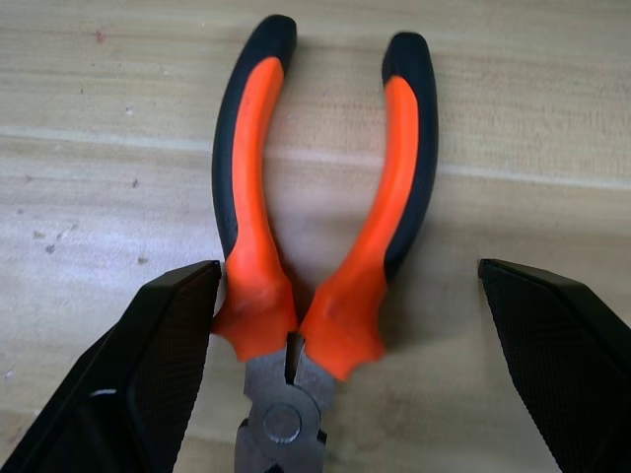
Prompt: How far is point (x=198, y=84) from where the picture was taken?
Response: 121 millimetres

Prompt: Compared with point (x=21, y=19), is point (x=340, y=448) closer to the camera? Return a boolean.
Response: True

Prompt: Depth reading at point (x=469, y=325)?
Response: 106 millimetres

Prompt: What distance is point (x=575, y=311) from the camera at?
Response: 68 millimetres

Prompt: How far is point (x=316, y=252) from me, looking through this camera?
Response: 110 millimetres

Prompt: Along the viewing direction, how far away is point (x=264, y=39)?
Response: 106 millimetres

